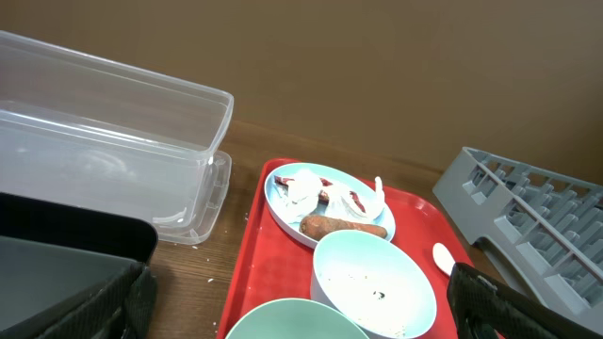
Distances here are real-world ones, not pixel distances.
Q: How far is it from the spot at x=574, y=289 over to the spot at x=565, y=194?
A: Somewhere around 38 cm.
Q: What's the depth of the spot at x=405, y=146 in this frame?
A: Close to 66 cm.
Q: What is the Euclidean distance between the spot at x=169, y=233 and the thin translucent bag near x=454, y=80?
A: I'd need a view that shows the thin translucent bag, and this one doesn't.
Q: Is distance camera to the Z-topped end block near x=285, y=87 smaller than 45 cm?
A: I can't see the Z-topped end block here.
